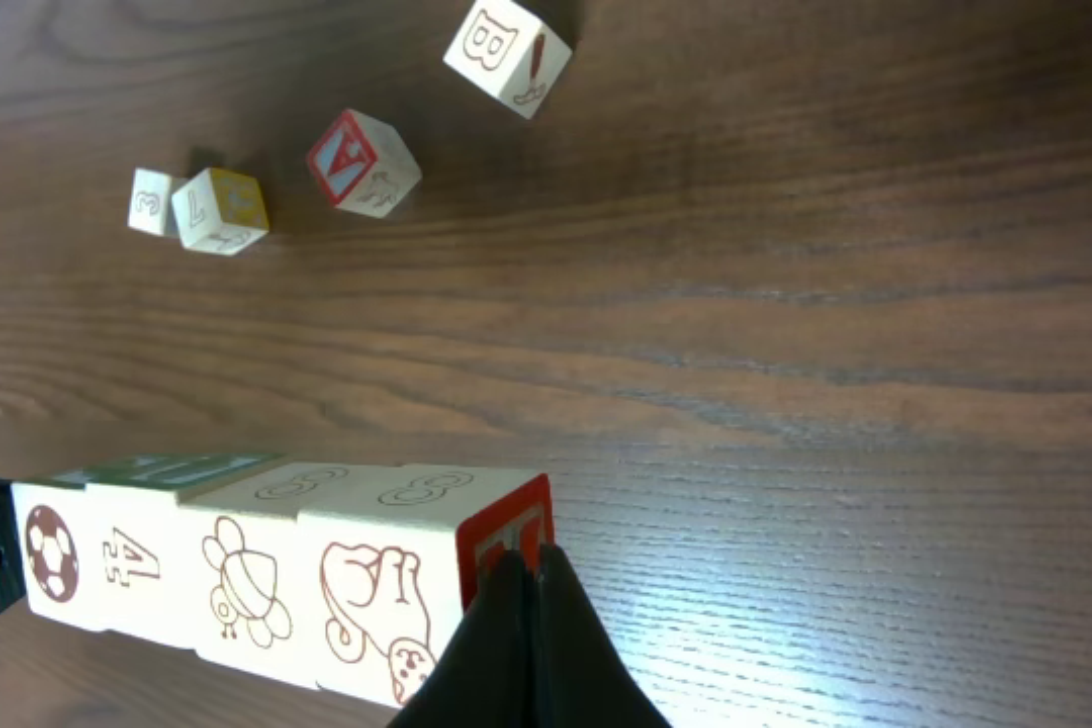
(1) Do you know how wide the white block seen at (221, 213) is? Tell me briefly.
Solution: Roughly 4.1 cm.
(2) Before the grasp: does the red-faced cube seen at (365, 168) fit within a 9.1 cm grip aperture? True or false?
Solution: true
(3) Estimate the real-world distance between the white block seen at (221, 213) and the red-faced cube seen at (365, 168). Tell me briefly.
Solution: Around 8.9 cm, point to point.
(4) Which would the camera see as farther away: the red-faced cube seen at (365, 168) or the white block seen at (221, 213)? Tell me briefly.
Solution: The white block, by depth.
